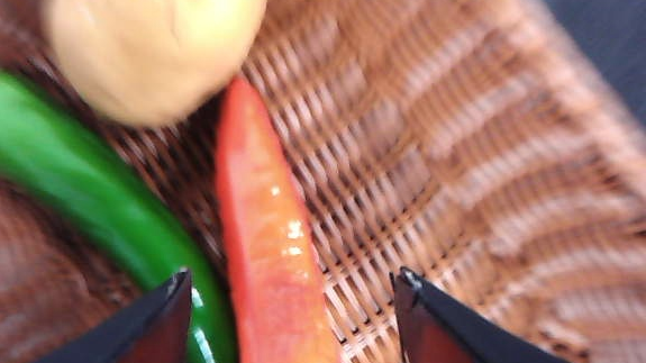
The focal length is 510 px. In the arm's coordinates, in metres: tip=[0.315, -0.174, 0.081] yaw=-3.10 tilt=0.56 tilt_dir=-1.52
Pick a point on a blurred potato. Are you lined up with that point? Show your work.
Blurred potato: at (157, 8)
Going straight down, the gripper lands at: (296, 285)
Error right in the image: about -0.039 m
Error up in the image: about 0.080 m
Image right, in the arm's axes = (cos(yaw), sin(yaw)) = (cos(-3.10), sin(-3.10)) = (-0.999, -0.042)
Image up, in the arm's axes = (-sin(yaw), cos(yaw)) = (0.042, -0.999)
Move = error right * image right + error up * image up = -0.039 * (-0.999, -0.042) + 0.080 * (0.042, -0.999) = (0.042, -0.078) m
Target = tip + move = (0.315, -0.174) + (0.042, -0.078) = (0.357, -0.252) m
Length of the move = sqrt(0.042^2 + (-0.078)^2) = 0.089 m
Lined up (within 0.02 m)? 0.089 >= 0.02, so no
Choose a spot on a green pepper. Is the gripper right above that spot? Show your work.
Green pepper: at (74, 183)
Going straight down, the gripper lands at: (296, 285)
Error right in the image: about -0.071 m
Error up in the image: about 0.033 m
Image right, in the arm's axes = (cos(yaw), sin(yaw)) = (cos(-3.10), sin(-3.10)) = (-0.999, -0.042)
Image up, in the arm's axes = (-sin(yaw), cos(yaw)) = (0.042, -0.999)
Move = error right * image right + error up * image up = -0.071 * (-0.999, -0.042) + 0.033 * (0.042, -0.999) = (0.072, -0.030) m
Target = tip + move = (0.315, -0.174) + (0.072, -0.030) = (0.387, -0.204) m
Length of the move = sqrt(0.072^2 + (-0.030)^2) = 0.078 m
Lined up (within 0.02 m)? 0.078 >= 0.02, so no
